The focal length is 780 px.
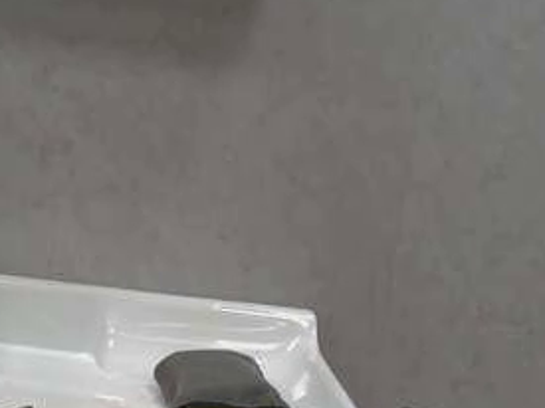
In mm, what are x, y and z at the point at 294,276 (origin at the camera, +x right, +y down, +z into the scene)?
(21, 79, 845)

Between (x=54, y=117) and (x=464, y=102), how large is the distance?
431 millimetres

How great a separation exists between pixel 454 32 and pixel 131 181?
0.37 m

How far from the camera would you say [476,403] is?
889 mm

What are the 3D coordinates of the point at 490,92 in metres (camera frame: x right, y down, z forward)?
(0.226, -0.117, 0.855)

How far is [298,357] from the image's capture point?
0.78 m

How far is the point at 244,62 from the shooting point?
2.667ft

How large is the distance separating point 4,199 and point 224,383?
324mm

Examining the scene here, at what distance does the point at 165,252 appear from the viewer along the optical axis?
82.1 centimetres

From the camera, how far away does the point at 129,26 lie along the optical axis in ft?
2.60

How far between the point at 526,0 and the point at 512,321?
0.34 meters

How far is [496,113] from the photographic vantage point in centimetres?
85.8

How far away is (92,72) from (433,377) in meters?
0.50

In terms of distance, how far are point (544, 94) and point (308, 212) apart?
279 millimetres

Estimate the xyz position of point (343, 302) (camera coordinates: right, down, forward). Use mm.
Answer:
(75, 108, 856)

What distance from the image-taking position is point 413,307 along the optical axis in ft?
2.85

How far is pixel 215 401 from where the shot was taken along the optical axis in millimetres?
610

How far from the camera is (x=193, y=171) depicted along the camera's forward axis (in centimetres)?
81.7
